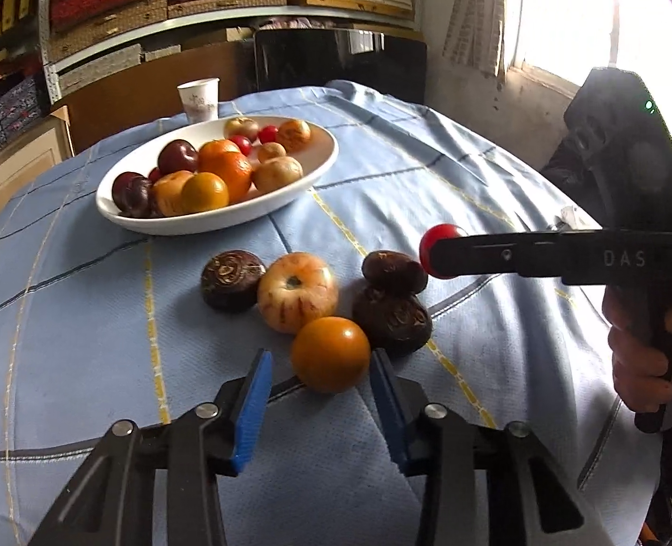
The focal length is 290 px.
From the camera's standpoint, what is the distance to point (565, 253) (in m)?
0.08

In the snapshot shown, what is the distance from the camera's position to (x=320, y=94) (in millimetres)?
569

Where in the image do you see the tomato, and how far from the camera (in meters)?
[427, 250], 0.147 meters

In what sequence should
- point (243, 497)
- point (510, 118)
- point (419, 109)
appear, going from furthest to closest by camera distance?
1. point (510, 118)
2. point (419, 109)
3. point (243, 497)

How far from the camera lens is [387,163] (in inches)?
12.97

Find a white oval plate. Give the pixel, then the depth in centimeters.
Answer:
[212, 224], 19.0 centimeters

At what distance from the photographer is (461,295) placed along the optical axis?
19.3cm

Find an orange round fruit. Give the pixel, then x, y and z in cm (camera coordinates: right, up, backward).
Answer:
(330,354), at (-0.2, -3.4, -11.8)

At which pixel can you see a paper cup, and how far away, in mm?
[199, 99], 377 mm

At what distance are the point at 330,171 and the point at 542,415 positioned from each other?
29.4cm

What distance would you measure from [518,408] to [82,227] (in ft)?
1.37

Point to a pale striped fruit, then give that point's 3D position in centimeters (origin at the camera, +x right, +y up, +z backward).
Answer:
(298,291), at (-2.0, -1.0, -14.8)

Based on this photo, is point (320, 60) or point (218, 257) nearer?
point (218, 257)

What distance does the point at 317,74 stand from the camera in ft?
3.61

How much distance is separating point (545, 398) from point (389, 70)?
1.60m

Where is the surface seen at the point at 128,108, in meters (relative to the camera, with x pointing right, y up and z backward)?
(-0.853, 0.709, -0.826)

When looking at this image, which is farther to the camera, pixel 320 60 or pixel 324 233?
pixel 320 60

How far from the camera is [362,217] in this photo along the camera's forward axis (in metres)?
0.25

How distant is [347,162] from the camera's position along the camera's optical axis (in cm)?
32.2

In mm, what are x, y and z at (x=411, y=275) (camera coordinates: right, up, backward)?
(44, -1, -165)

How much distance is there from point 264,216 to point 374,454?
0.20 metres

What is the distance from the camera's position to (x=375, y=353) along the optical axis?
0.380ft
